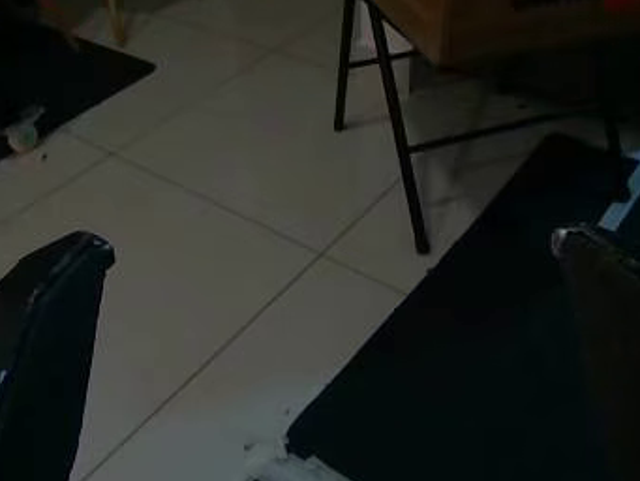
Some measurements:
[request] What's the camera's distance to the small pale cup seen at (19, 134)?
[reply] 152.6 cm.
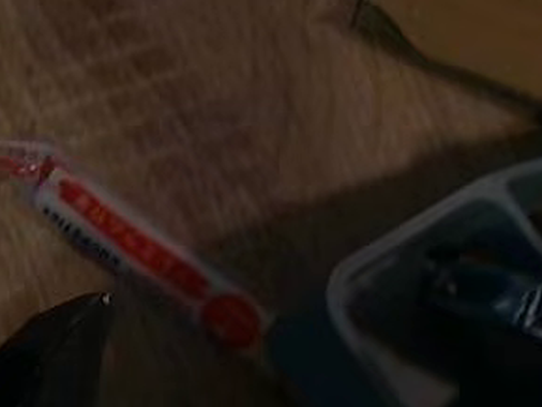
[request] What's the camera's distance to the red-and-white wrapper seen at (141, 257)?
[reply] 14.6 cm.
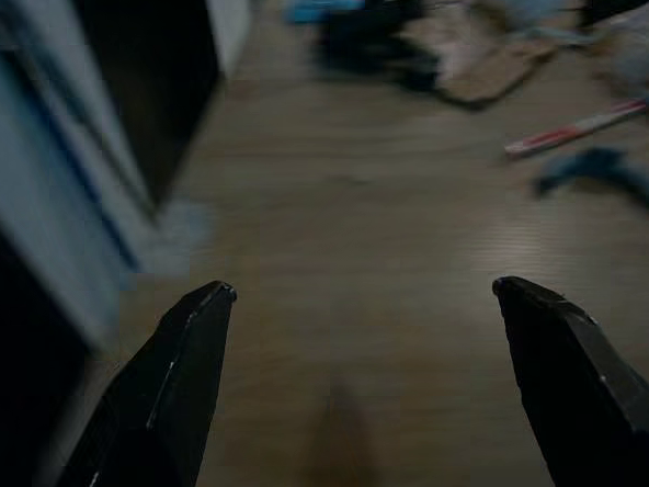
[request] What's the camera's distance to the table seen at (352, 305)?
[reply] 20.2 cm.
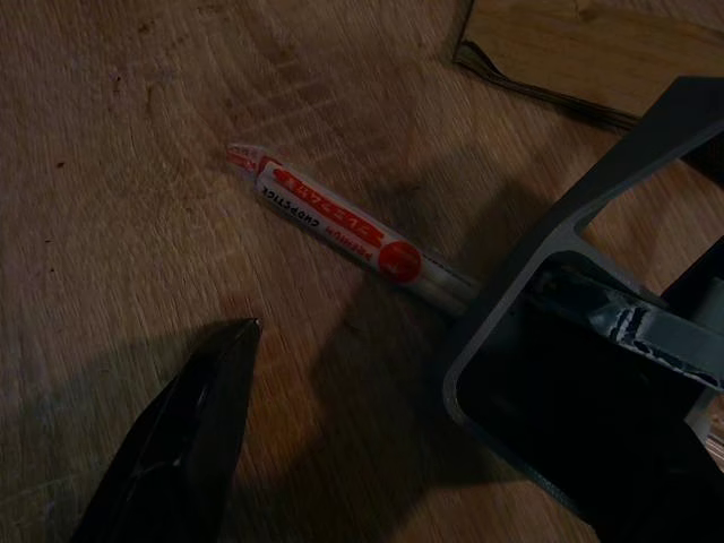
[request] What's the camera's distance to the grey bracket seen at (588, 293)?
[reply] 8.3 cm.
